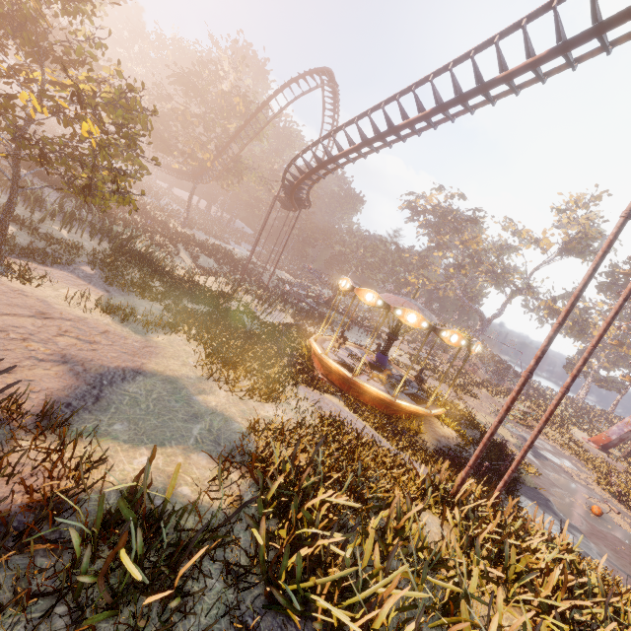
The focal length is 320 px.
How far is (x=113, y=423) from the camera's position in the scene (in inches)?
219

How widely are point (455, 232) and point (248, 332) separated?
45.5 metres

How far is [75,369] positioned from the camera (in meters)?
6.43

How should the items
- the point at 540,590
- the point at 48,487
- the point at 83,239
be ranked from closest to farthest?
the point at 48,487
the point at 540,590
the point at 83,239

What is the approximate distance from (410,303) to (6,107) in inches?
589

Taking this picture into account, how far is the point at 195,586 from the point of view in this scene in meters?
3.78

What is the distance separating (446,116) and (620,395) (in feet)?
276

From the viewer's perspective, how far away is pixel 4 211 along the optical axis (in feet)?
26.7

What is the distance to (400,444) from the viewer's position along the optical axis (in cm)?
1149

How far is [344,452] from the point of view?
7820mm

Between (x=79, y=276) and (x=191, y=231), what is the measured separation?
37728 millimetres

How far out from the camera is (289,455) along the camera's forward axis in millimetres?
6699

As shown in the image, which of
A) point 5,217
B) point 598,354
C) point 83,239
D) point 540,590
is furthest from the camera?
point 598,354

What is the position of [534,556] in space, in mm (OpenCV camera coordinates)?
(4655, 5116, 6695)

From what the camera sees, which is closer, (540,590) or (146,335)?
(540,590)

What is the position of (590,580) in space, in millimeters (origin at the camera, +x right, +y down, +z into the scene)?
(5895, 5683, 6773)

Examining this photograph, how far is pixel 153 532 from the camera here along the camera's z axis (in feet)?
13.3

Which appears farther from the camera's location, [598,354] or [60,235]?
[598,354]

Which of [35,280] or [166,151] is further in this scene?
[166,151]

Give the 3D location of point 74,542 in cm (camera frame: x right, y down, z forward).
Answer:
(-241, 227, 315)

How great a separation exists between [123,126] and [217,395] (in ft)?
22.0

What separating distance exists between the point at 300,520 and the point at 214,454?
2023 millimetres

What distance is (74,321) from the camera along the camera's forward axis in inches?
319
